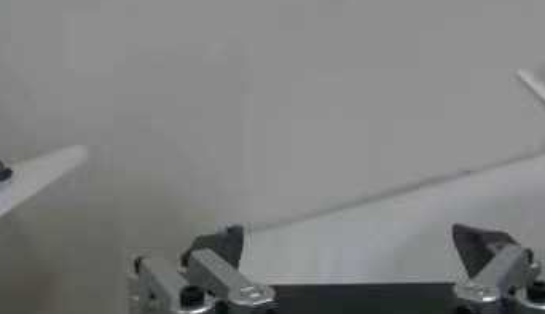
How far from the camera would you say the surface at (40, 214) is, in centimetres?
82.1 centimeters
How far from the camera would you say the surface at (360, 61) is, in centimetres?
66.0 centimeters
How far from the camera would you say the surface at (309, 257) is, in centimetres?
63.6 centimeters
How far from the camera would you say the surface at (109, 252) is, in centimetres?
82.5 centimeters
